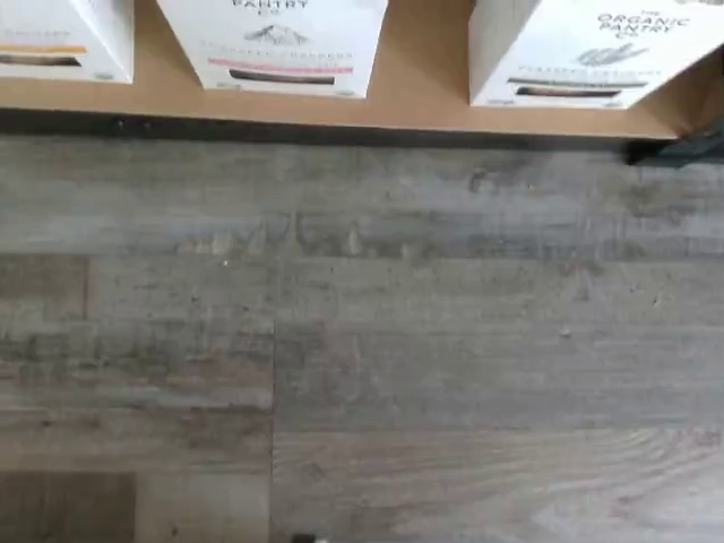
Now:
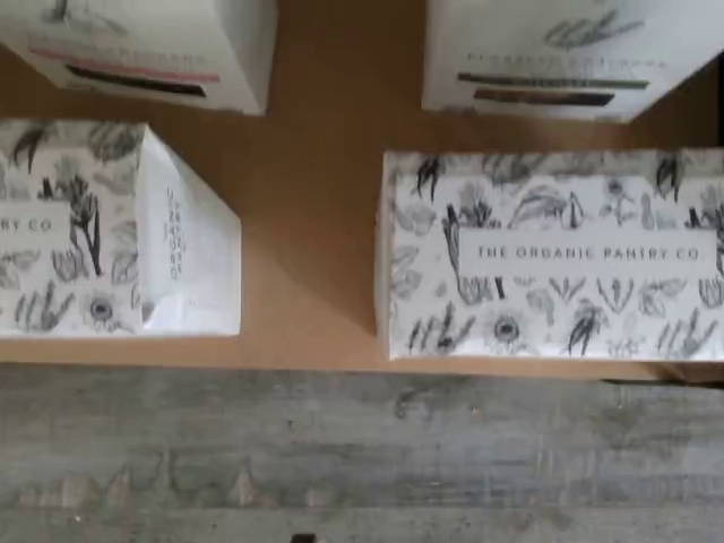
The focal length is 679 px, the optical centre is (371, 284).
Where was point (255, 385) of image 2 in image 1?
[360, 164]
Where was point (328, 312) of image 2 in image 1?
[433, 84]
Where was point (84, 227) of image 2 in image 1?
out of view
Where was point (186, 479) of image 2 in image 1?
[309, 234]
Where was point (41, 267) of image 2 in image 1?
out of view
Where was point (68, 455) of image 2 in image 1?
[217, 214]
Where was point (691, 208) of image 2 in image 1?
out of view
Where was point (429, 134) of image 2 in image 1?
out of view
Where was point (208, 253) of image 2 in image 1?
out of view
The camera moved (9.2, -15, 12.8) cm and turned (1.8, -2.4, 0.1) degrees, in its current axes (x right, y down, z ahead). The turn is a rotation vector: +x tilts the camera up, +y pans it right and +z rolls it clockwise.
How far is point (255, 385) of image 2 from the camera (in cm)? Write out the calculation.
Match in image 1: (360, 164)
Lens distortion: small
Without the rotation = (360, 164) rotated by (-1.8, 2.4, -0.1) degrees = (388, 186)
Shift in y = 186 - 385 = -199 px
Pixels from centre = 186 - 284 = -98 px
Depth = (focal length · move down - pixels from centre · move ahead) / shift = (679 · (-15) - (-98) · 12.8) / (-199) = (-10185 - (-1254.4)) / (-199) = -8930.6 / (-199) = 44.9 cm
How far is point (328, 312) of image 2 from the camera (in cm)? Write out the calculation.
Match in image 1: (433, 84)
Lens distortion: small
Without the rotation = (433, 84) rotated by (-1.8, 2.4, -0.1) degrees = (461, 106)
Shift in y = 106 - 312 = -206 px
Pixels from centre = 106 - 284 = -178 px
Depth = (focal length · move down - pixels from centre · move ahead) / shift = (679 · (-15) - (-178) · 12.8) / (-206) = (-10185 - (-2278.4)) / (-206) = -7906.6 / (-206) = 38.4 cm
